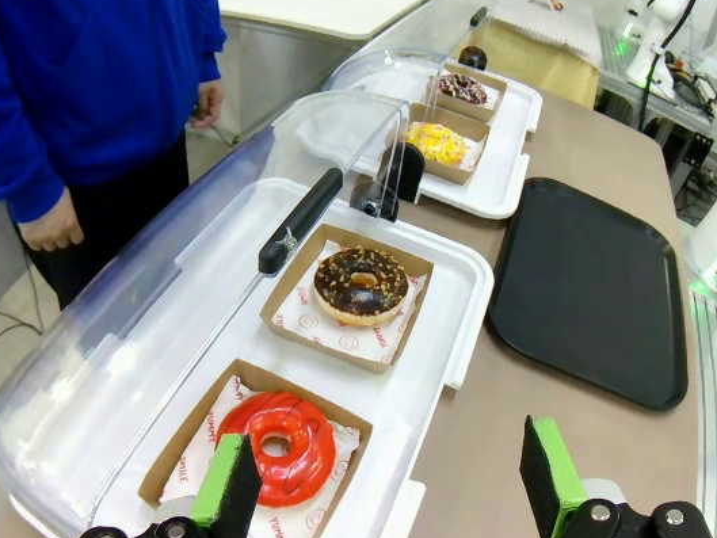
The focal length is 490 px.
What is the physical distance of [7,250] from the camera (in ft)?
5.130

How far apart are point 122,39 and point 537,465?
2.086ft

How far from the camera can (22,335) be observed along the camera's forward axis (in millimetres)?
1335

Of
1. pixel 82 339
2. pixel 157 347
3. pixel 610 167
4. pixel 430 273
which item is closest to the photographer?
pixel 82 339

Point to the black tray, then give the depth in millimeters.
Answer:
(591, 290), 568 millimeters

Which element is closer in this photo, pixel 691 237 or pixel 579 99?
pixel 691 237

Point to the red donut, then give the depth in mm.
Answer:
(277, 441), 364 mm

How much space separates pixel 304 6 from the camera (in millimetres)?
1155

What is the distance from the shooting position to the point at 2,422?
32.3 centimetres

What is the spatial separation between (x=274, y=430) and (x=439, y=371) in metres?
0.174

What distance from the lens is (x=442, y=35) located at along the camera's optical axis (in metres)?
0.628

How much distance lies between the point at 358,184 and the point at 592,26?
6.221 ft

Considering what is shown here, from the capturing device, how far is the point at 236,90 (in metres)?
2.086

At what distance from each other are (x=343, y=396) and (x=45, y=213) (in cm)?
45.9

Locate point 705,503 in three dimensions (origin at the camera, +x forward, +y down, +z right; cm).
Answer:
(51.5, 32.5, 49.6)

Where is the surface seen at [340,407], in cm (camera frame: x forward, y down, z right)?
(38.3, 11.1, -1.4)

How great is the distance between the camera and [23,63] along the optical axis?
0.460 metres

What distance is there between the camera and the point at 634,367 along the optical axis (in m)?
0.495

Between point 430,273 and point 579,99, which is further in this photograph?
point 579,99

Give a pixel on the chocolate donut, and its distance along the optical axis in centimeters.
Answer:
(361, 285), 48.2 centimeters
